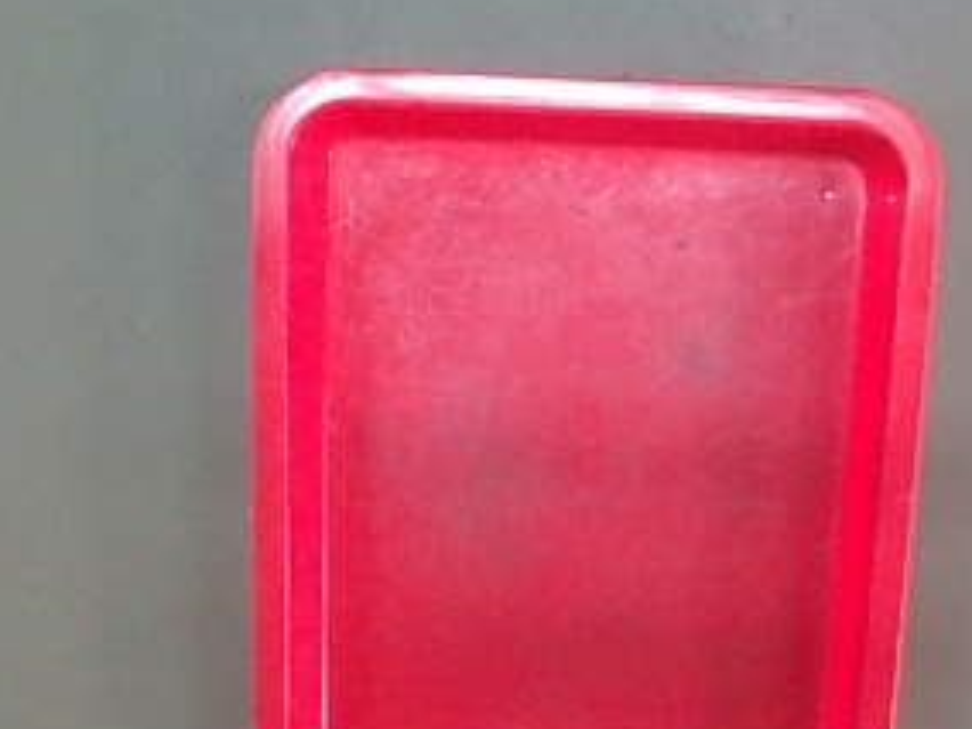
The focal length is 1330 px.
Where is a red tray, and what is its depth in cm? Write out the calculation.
Pixel: (593, 333)
Opposite edges: (259, 469), (913, 497)
Apparent span = √((913 − 259)² + (497 − 469)²) = 655 px
True span ≈ 26.4 cm
Depth = focal length × true span ÷ apparent span = 1330 × 26.4 ÷ 655 = 53.6 cm
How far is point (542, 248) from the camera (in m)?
0.542
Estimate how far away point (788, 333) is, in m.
0.546
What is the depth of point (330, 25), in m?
0.529
